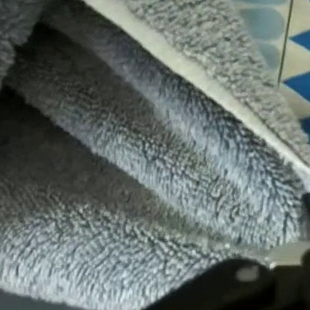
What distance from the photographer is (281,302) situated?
0.119 metres

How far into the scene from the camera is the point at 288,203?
0.174 metres

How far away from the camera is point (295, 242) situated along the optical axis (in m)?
0.172

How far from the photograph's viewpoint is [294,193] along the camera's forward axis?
17.2 cm
